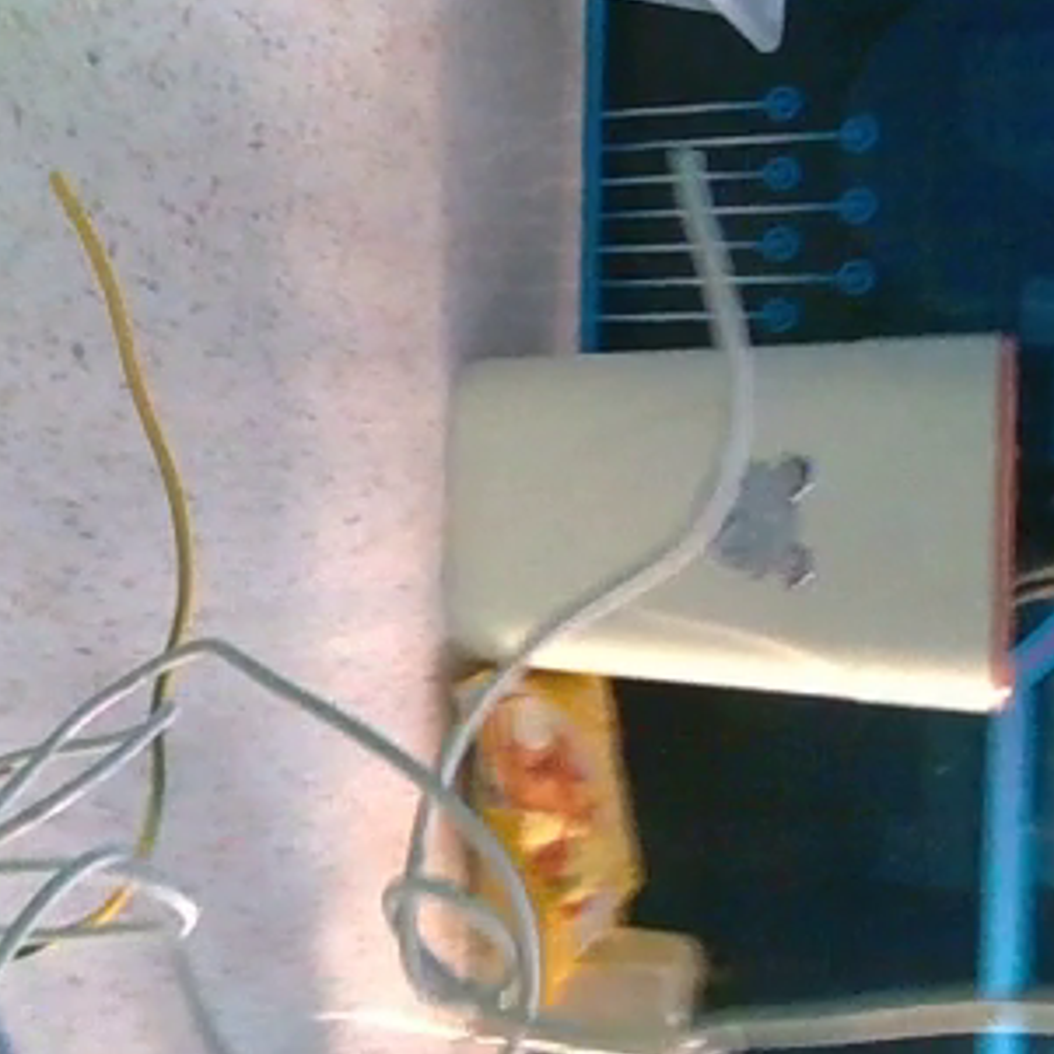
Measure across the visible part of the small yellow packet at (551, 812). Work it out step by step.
True size ≈ 11.3 cm
Opposite edges: (529, 674), (576, 964)
Apparent size = √((576 − 529)² + (964 − 674)²) = 294 px
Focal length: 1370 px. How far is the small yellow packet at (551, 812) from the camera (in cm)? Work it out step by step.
Depth = focal length × true size ÷ apparent size = 1370 × 11.3 ÷ 294 = 52.7 cm
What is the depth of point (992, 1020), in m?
0.668
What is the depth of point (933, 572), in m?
0.455
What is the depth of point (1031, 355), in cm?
66.8
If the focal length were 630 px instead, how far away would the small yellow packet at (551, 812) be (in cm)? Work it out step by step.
Depth = focal length × true size ÷ apparent size = 630 × 11.3 ÷ 294 = 24.2 cm
